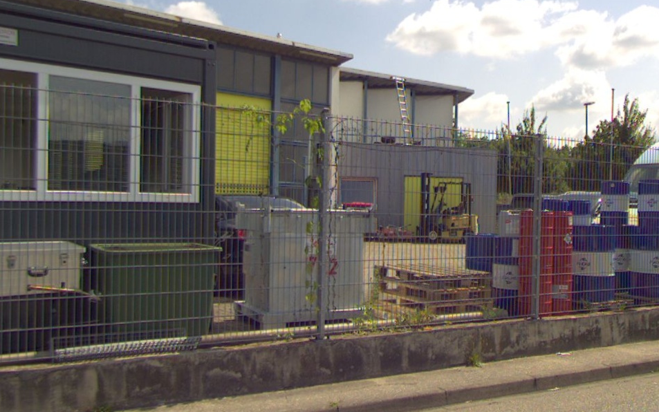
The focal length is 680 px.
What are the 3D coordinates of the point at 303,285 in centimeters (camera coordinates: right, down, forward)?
(-24, 74, 661)

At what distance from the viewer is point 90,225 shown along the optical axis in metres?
5.24

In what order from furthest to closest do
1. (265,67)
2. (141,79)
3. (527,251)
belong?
(265,67), (527,251), (141,79)

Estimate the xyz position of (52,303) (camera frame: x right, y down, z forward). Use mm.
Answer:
(-2222, 757, 5755)

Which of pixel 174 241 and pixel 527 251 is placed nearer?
pixel 174 241

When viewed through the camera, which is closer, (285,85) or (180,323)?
(180,323)

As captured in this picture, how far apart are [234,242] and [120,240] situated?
2007 millimetres

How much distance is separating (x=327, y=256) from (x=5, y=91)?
741 centimetres

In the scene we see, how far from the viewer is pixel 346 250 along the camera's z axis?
22.3ft

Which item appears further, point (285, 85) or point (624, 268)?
point (285, 85)

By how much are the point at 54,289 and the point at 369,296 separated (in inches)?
123

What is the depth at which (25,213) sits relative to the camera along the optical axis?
18.4 ft

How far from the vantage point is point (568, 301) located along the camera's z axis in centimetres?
804

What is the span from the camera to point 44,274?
5.14 meters

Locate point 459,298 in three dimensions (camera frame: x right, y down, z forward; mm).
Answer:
(1469, 1000, 7546)

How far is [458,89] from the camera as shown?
29.9 m

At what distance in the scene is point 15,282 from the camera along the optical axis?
5.10 meters

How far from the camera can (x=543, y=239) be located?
24.5 feet

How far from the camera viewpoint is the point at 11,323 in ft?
18.4

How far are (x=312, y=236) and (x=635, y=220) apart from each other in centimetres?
490

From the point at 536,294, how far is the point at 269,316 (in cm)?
297

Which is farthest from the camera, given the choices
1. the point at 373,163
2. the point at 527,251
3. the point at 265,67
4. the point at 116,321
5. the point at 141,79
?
the point at 373,163

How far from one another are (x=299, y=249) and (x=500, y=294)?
2.68 m
